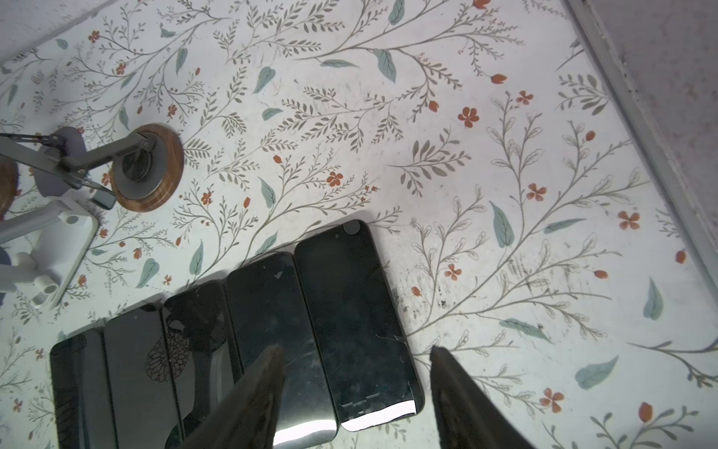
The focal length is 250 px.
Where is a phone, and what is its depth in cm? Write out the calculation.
Pixel: (375, 387)
Edges: (316, 338), (395, 313)
Apparent size = sqrt((395 - 316)^2 + (338 - 313)^2) = 83 px
Actual size ≈ 6.9 cm
Distance = focal length * actual size / apparent size = 250 * 6.9 / 83 = 20.8 cm
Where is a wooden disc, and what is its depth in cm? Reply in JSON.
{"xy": [146, 204], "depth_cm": 26.7}
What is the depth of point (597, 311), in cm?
17.9
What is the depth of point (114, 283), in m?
0.270
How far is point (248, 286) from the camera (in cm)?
22.6
